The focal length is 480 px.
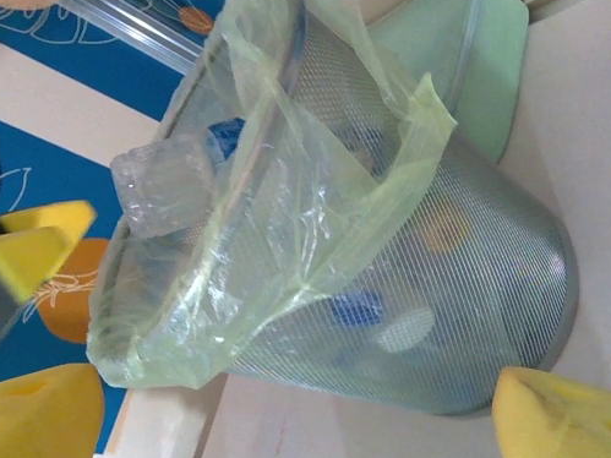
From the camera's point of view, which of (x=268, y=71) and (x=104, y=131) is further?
(x=104, y=131)

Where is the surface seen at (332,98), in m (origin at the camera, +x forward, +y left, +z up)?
(0.222, -0.012, 0.061)

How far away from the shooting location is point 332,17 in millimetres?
236

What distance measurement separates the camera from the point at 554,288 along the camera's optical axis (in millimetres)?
341

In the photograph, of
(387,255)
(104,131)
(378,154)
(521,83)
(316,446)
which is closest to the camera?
(378,154)

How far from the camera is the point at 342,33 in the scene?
0.238 meters

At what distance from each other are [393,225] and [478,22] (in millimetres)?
304

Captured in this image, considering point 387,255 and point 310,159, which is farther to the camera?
point 387,255

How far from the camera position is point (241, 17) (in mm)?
209

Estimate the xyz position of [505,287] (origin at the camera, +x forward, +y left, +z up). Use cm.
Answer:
(31.7, -13.0, -3.8)

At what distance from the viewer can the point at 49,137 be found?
0.708m

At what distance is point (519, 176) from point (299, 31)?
11.80 inches

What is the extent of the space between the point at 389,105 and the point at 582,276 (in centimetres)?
22.4

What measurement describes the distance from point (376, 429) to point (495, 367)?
0.174m

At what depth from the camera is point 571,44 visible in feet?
1.481

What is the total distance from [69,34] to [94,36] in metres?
0.038

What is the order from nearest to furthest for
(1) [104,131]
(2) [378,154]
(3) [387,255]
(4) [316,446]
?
(2) [378,154] < (3) [387,255] < (4) [316,446] < (1) [104,131]

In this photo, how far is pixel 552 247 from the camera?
0.348 metres

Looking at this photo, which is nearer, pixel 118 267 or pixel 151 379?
pixel 151 379

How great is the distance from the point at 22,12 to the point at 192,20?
0.826ft

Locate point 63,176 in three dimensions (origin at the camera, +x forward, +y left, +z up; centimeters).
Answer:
(71.5, 36.8, 7.9)

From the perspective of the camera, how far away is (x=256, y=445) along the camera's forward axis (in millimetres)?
626

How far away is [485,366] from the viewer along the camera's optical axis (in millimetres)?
335
